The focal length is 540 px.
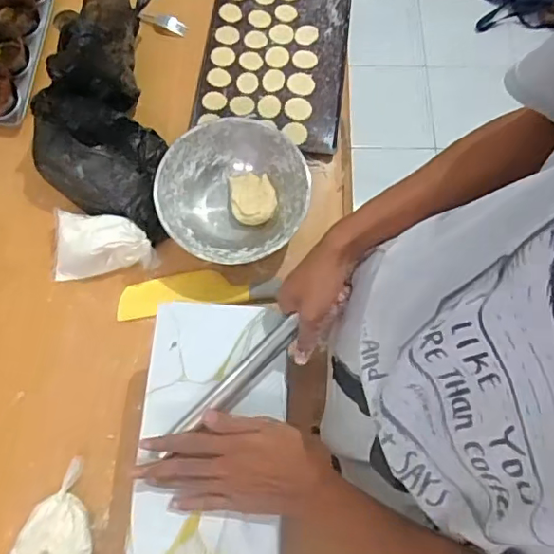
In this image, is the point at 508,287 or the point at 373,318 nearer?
the point at 508,287

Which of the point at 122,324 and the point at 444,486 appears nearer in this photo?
the point at 444,486

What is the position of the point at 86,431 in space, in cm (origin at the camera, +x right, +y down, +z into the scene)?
(-25.4, 19.5, 76.2)

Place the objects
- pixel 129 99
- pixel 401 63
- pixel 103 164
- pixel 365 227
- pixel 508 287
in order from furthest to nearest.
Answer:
pixel 401 63, pixel 129 99, pixel 103 164, pixel 365 227, pixel 508 287

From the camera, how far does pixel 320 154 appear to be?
0.86m

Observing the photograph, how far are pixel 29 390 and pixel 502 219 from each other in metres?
0.67

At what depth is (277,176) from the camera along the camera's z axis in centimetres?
83.3

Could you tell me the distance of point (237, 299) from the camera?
80.3 cm

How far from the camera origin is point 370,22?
1719mm

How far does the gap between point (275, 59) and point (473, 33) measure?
4.068ft

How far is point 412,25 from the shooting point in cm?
175.3

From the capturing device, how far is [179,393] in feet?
2.12

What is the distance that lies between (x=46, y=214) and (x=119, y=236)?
15.4cm

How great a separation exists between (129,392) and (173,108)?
0.48 metres

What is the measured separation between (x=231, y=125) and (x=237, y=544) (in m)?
0.54

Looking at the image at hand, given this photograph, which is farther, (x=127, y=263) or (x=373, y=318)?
(x=127, y=263)

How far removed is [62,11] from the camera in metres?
0.89

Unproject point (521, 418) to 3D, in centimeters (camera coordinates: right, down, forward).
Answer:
(13.8, 7.6, 33.0)

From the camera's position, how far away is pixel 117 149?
2.533 feet

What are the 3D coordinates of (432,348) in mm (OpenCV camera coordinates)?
(105, 45, 387)

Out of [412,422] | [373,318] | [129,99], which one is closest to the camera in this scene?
[412,422]

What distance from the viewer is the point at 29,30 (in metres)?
0.82

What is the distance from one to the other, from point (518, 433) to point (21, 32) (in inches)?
34.44
